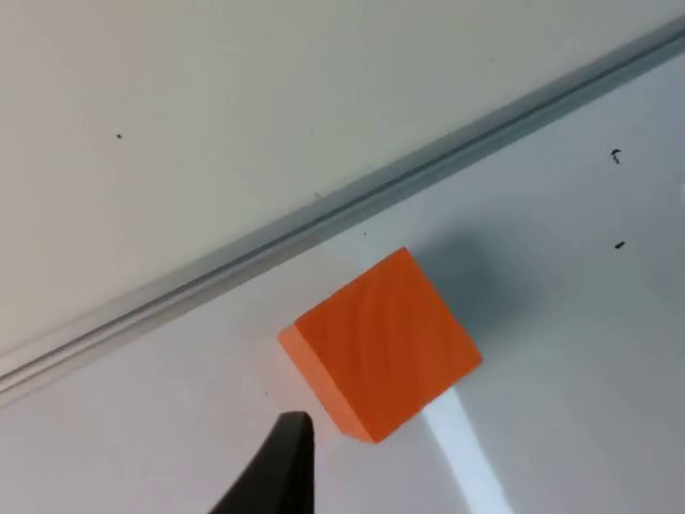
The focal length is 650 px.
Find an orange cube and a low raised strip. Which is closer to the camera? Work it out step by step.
Orange cube: at (380, 346), depth ≈ 22.2 cm
Low raised strip: at (320, 218), depth ≈ 28.3 cm
Depths: 22.2 < 28.3
Closer to the camera: orange cube
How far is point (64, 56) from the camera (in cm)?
27.6
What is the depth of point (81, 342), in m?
0.251
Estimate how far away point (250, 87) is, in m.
0.292
